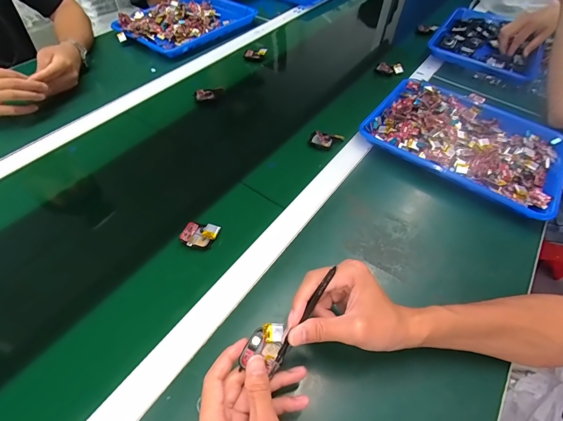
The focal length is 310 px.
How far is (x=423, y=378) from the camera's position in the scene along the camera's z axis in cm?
34.7

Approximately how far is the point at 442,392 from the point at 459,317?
9.0 cm

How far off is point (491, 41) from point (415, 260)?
72.8cm

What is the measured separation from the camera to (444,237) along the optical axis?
46.1cm

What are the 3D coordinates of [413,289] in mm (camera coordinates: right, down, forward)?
(176, 106, 416)

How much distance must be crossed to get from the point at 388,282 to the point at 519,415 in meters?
0.595

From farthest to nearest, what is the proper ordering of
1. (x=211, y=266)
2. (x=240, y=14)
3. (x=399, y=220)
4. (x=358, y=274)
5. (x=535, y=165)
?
(x=240, y=14) > (x=535, y=165) > (x=399, y=220) > (x=211, y=266) > (x=358, y=274)

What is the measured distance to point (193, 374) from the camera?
34.0 cm

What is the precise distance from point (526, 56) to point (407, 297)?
729mm

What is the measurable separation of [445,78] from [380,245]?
1.637 ft

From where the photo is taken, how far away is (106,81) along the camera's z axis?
0.710 m

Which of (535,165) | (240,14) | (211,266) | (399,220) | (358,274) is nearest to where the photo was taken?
(358,274)

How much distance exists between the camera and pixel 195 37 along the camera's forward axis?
793 millimetres

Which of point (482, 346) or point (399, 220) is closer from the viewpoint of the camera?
point (482, 346)

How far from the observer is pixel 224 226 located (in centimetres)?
45.3

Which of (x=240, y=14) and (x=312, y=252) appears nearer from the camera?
(x=312, y=252)

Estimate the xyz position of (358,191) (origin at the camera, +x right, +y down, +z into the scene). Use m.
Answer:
(0.127, -0.032, 0.516)

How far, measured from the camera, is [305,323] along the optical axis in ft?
0.969

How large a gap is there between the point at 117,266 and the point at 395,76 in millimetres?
1216

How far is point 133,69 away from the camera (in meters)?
0.728

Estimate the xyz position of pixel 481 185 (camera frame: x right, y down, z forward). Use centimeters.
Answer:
(31.9, -4.0, 49.5)

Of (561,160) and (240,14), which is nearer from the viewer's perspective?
(561,160)

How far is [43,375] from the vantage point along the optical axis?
1.019 feet
